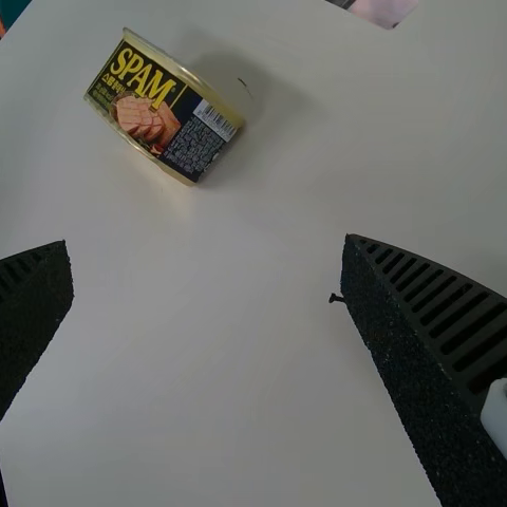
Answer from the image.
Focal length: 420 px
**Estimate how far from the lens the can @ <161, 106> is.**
about 22.0 centimeters

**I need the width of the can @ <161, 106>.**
about 4.9 centimeters

